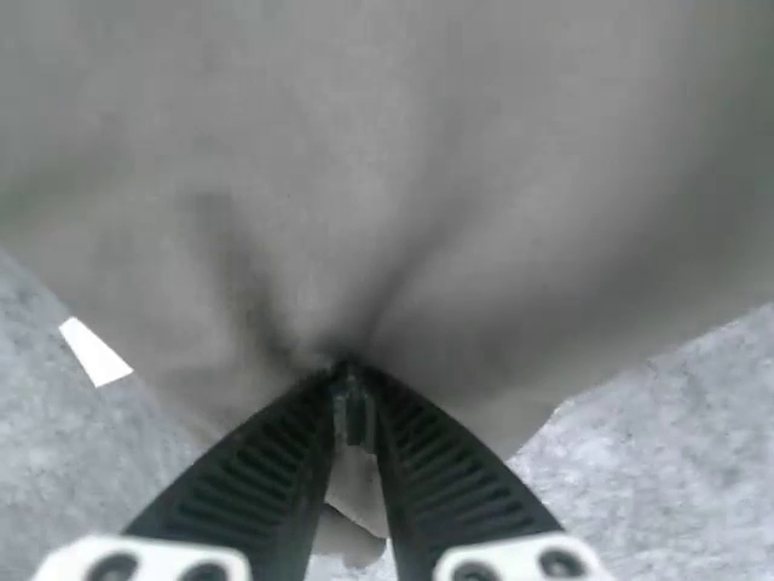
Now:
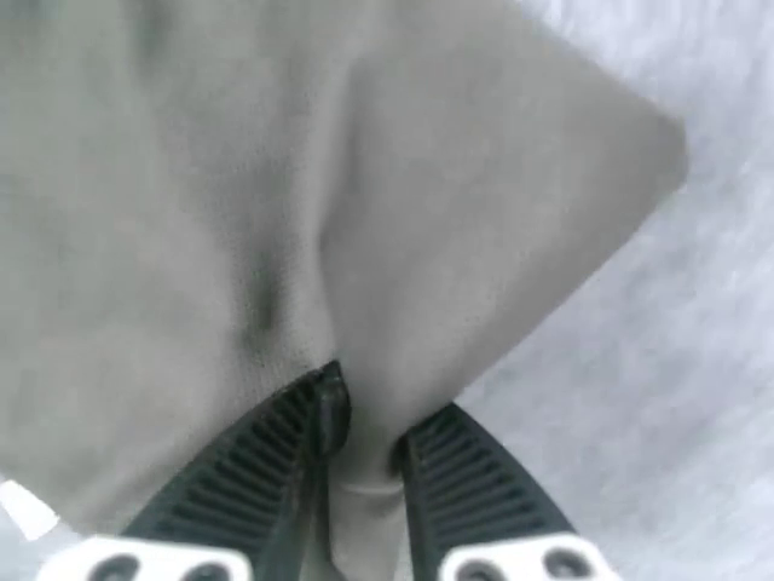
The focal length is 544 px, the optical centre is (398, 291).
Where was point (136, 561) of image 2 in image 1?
on the gripper
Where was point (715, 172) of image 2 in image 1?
out of view
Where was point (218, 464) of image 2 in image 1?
on the gripper
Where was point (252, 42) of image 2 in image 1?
out of view
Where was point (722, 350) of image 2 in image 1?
out of view
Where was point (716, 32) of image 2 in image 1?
out of view
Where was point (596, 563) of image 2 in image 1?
on the gripper
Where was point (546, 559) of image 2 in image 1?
on the gripper
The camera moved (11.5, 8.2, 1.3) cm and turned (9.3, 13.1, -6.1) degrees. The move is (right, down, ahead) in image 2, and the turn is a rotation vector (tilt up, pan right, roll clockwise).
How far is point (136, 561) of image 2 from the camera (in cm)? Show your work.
Match in image 1: it moves with the camera, so can't triangulate
Depth by eye ≈ 7.2 cm
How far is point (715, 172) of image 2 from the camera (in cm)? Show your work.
Match in image 1: out of view, so can't triangulate
Depth by eye ≈ 15.7 cm
